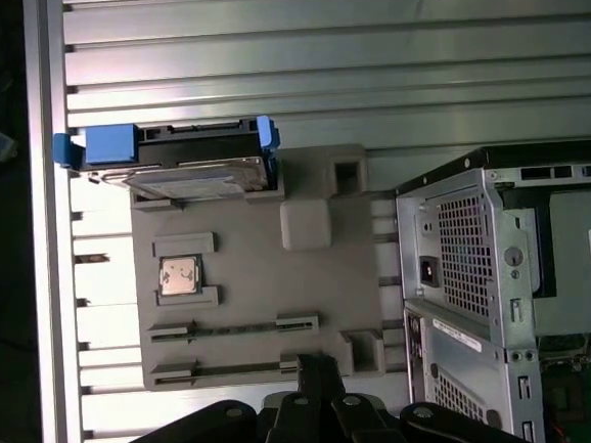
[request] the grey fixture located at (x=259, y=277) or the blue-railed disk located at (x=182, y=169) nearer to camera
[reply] blue-railed disk
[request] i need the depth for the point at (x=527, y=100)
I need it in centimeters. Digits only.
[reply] 38.8
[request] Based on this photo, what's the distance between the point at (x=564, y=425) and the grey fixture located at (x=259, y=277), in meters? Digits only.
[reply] 0.297
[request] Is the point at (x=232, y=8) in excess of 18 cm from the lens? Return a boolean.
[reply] True
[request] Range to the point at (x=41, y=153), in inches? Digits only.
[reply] 14.5
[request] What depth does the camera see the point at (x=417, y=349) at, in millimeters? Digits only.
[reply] 334
